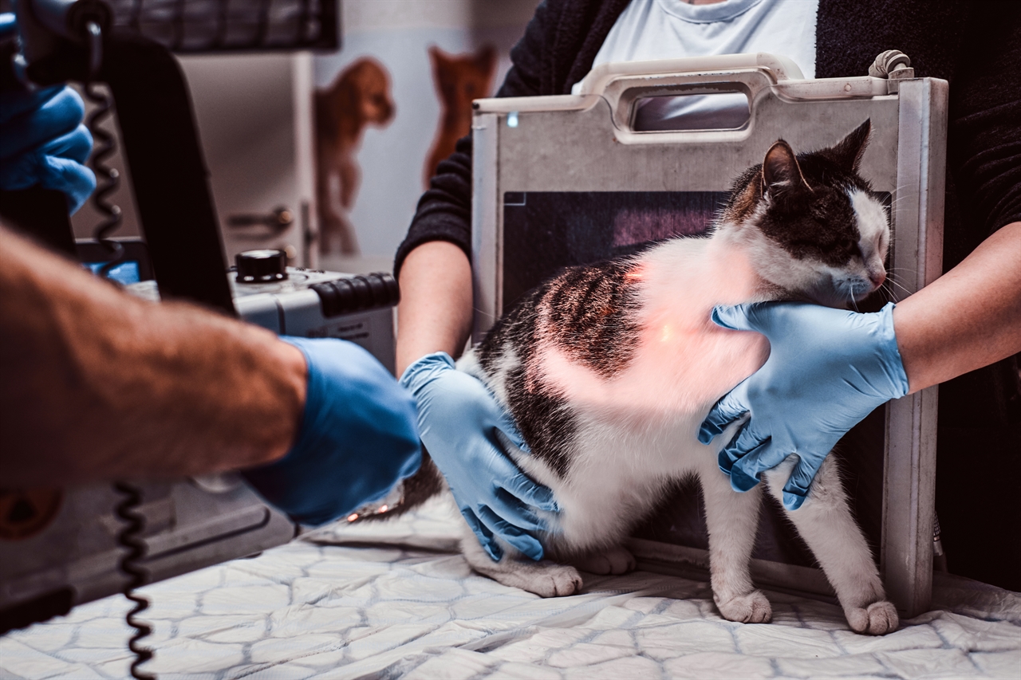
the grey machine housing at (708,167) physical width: 38.9 cm
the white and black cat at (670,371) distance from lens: 79.0 cm
